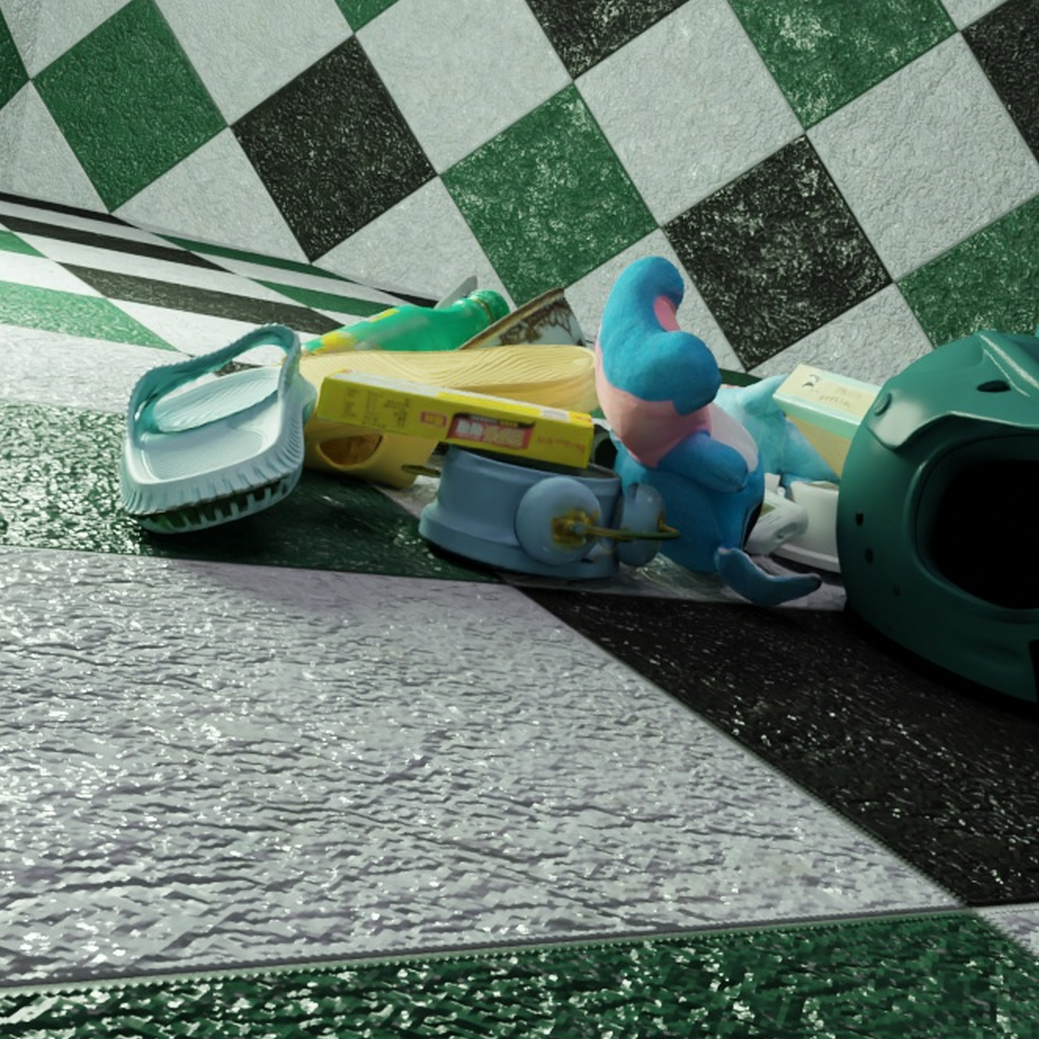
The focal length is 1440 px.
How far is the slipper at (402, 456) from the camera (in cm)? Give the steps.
Edges: (307, 422), (593, 412)
Actual size across the view ≈ 18.9 cm
Apparent size = √((593 - 307)² + (422 - 412)²) = 286 px
Distance from the camera = focal length · actual size / apparent size = 1440 · 18.9 / 286 = 95.2 cm
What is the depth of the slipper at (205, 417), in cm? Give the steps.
Edges: (246, 333), (246, 518)
Actual size across the view ≈ 10.2 cm
Apparent size = 518 - 333 = 185 px
Distance from the camera = focal length · actual size / apparent size = 1440 · 10.2 / 185 = 79.4 cm
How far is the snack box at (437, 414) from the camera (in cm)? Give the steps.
Edges: (319, 393), (595, 443)
Actual size across the view ≈ 16.0 cm
Apparent size = √((595 - 319)² + (443 - 393)²) = 280 px
Distance from the camera = focal length · actual size / apparent size = 1440 · 16.0 / 280 = 82.3 cm
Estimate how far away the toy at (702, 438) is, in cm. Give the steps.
Edges: (624, 268), (779, 606)
Actual size across the view ≈ 22.3 cm
Apparent size = √((779 - 624)² + (606 - 268)²) = 372 px
Distance from the camera = focal length · actual size / apparent size = 1440 · 22.3 / 372 = 86.3 cm
